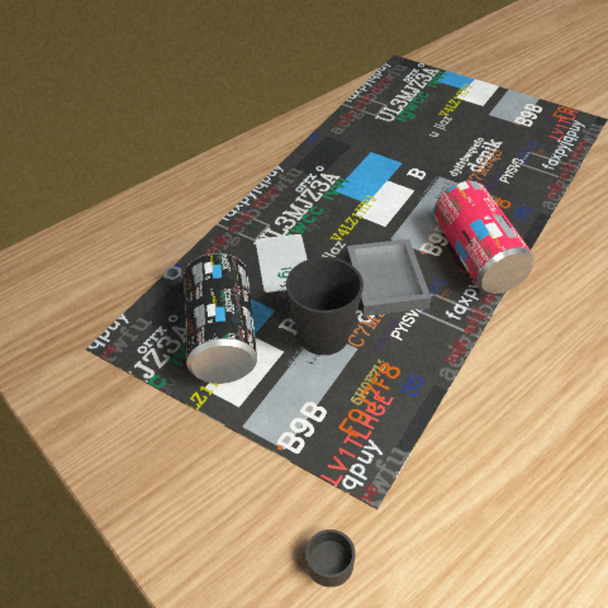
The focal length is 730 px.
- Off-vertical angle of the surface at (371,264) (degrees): 90
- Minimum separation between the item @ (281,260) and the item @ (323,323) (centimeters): 4.4
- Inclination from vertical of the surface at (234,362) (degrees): 0
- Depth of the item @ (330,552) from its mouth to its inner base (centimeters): 1.6
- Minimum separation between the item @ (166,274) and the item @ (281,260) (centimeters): 8.7
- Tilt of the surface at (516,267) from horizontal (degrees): 90
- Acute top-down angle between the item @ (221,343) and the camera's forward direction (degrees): 7
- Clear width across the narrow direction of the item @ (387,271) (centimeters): 5.8
